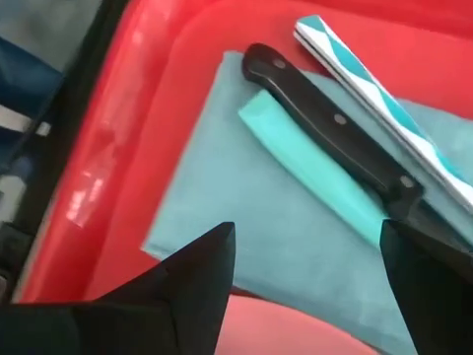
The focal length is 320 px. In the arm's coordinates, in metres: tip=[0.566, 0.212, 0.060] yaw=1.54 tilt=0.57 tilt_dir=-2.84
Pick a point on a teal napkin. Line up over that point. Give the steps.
Teal napkin: pixel (309, 265)
Where the gripper would land: (319, 233)
Gap right in the image ≈ -0.005 m
Gap up in the image ≈ -0.014 m
Image right, in the arm's axes = (cos(yaw), sin(yaw)) = (cos(1.54), sin(1.54)) = (0.031, 1.000)
Image up, in the arm's axes = (-sin(yaw), cos(yaw)) = (-1.000, 0.031)
Move = gap right · image right + gap up · image up = -0.005 · (0.031, 1.000) + (-0.014) · (-1.000, 0.031) = (0.014, -0.005) m
Target = tip + move = (0.566, 0.212) + (0.014, -0.005) = (0.580, 0.207) m
Length of the move = √(0.014² + (-0.005)²) = 0.015 m
Lined up to begin with (within 0.02 m)? 0.015 < 0.02, so yes
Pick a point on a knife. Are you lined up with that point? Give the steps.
Knife: pixel (321, 118)
Where the gripper would land: (319, 233)
Gap right in the image ≈ 0.003 m
Gap up in the image ≈ 0.053 m
Image right, in the arm's axes = (cos(yaw), sin(yaw)) = (cos(1.54), sin(1.54)) = (0.031, 1.000)
Image up, in the arm's axes = (-sin(yaw), cos(yaw)) = (-1.000, 0.031)
Move = gap right · image right + gap up · image up = 0.003 · (0.031, 1.000) + 0.053 · (-1.000, 0.031) = (-0.053, 0.005) m
Target = tip + move = (0.566, 0.212) + (-0.053, 0.005) = (0.513, 0.217) m
Length of the move = √((-0.053)² + 0.005²) = 0.053 m
Lined up (within 0.02 m)? 0.053 ≥ 0.02, so no
